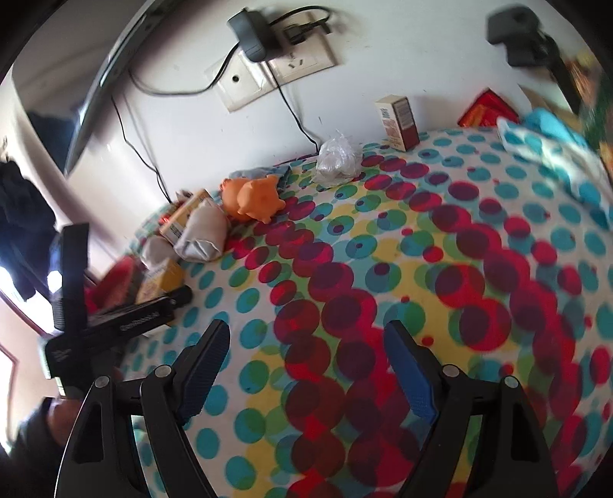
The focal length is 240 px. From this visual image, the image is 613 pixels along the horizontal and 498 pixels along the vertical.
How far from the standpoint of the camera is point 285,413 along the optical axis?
0.12 m

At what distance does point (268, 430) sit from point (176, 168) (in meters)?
0.50

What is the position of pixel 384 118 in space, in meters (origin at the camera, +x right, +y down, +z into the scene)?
(0.091, -0.162, 0.226)

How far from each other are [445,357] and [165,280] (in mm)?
266

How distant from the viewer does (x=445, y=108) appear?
8.77 inches

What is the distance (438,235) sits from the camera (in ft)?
0.49

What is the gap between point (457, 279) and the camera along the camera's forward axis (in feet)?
0.41

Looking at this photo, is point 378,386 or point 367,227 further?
point 367,227

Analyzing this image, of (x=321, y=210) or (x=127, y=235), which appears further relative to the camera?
(x=127, y=235)

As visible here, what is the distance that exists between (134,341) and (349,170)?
1.099 feet

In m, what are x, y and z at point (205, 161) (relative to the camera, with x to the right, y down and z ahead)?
(-0.190, -0.185, 0.389)

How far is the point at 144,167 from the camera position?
467mm

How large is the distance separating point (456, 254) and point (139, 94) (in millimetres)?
543

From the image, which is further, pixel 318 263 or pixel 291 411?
pixel 318 263

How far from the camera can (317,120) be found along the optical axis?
11.51 inches

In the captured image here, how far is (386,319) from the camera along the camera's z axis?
13.1 centimetres

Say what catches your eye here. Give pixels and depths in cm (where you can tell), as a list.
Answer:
- small brown box (398, 122): 21.3 cm
- crumpled plastic bag (337, 157): 23.3 cm
- red packet (482, 109)

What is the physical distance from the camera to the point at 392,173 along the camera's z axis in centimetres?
22.0
